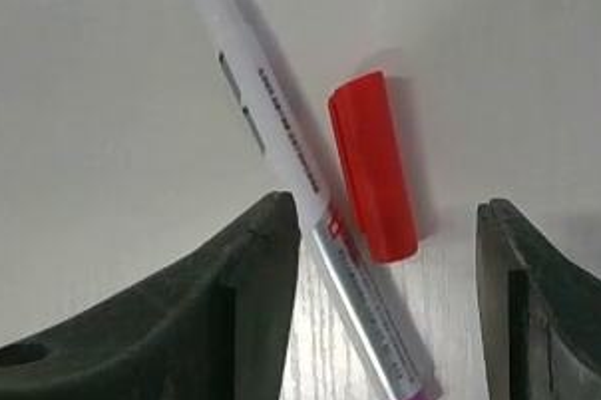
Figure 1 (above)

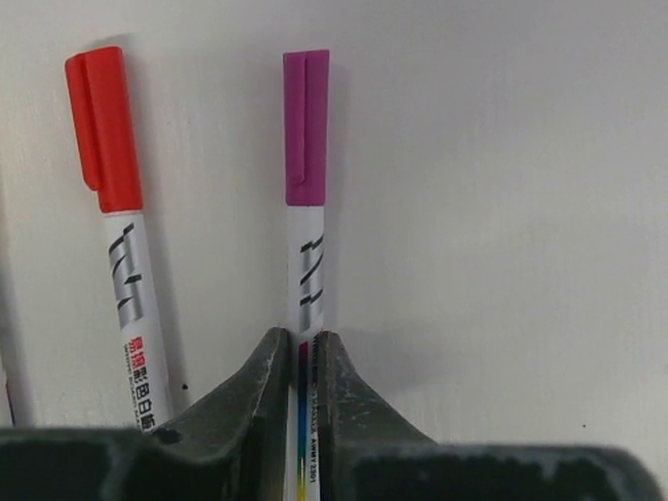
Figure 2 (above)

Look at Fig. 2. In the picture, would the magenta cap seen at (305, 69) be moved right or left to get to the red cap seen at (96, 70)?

left

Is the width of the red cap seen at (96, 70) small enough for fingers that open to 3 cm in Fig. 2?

Yes

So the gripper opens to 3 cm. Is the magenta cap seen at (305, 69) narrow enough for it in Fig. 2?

Yes

